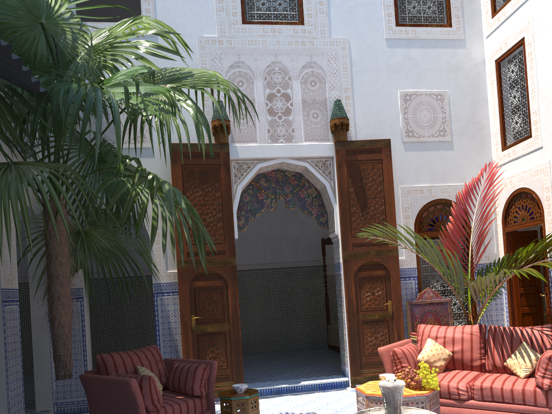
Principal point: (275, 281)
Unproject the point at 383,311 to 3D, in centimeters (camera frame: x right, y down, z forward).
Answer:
(109, 31, 481)

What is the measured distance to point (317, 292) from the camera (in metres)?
7.64

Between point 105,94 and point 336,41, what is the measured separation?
9.58 feet

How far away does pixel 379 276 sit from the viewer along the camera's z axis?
15.8 ft

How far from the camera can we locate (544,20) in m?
4.25

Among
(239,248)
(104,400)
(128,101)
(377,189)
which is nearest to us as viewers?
(128,101)

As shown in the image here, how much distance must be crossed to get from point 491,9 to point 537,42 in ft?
3.04

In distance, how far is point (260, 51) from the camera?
15.8ft

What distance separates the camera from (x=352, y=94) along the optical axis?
4.93 metres

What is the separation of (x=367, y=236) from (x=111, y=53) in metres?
2.63

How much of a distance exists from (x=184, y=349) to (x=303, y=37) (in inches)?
133

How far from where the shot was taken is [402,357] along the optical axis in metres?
3.60

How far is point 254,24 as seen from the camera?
4806mm

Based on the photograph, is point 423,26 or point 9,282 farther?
point 423,26

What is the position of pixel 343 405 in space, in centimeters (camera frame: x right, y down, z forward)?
(59, 108, 413)

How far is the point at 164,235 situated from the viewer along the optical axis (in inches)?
155

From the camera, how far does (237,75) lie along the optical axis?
4.76 m

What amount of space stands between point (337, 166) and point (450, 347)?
7.01ft

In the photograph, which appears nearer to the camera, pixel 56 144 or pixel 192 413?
pixel 56 144

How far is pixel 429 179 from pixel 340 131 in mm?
1095

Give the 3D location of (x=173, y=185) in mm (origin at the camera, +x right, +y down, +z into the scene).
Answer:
(-983, -924, 4522)

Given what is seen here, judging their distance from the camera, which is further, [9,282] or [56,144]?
[9,282]

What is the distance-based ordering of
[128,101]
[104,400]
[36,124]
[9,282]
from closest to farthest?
[36,124] → [128,101] → [104,400] → [9,282]
